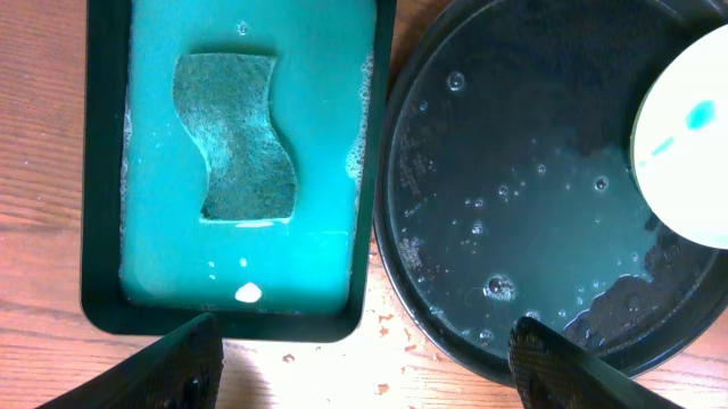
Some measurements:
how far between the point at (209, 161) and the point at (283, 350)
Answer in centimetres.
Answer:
~16.3 cm
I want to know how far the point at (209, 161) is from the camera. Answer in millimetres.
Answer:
~264 mm
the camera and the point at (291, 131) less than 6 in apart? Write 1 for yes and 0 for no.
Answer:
0
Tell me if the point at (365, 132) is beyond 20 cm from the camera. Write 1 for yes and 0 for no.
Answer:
1
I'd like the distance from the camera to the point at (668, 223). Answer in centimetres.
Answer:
~32.2 cm
